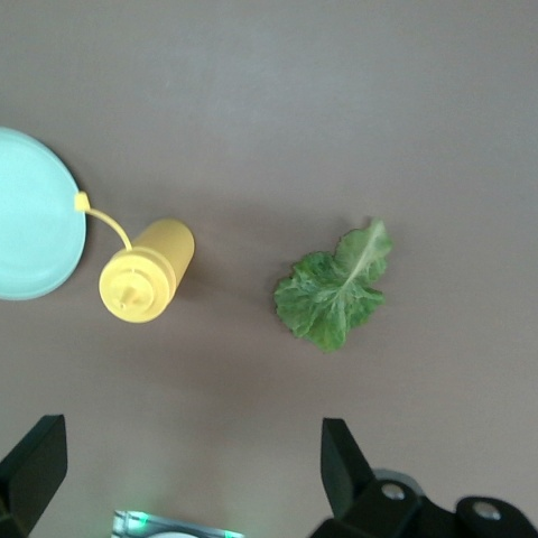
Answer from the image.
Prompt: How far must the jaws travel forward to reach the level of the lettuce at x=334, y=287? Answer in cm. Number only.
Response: 34.8

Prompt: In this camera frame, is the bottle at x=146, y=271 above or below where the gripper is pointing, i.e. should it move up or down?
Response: up

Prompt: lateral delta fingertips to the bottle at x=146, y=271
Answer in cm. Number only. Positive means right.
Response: -5.4

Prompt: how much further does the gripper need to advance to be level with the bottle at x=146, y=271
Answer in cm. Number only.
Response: 20.5

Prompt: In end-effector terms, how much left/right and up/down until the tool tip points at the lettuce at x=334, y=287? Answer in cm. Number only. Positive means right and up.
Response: (14.1, 0.0)

